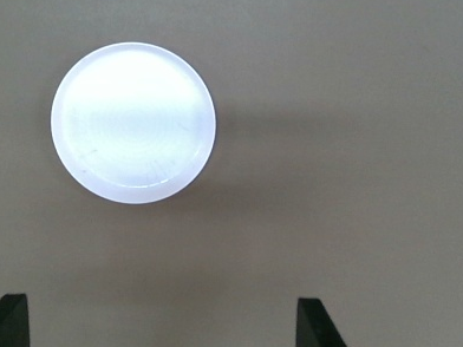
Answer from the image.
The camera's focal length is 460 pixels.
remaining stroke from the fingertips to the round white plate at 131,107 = 367 mm.
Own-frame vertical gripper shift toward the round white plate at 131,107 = Up.
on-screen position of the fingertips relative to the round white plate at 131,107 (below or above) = Below.
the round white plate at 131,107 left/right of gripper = Left.
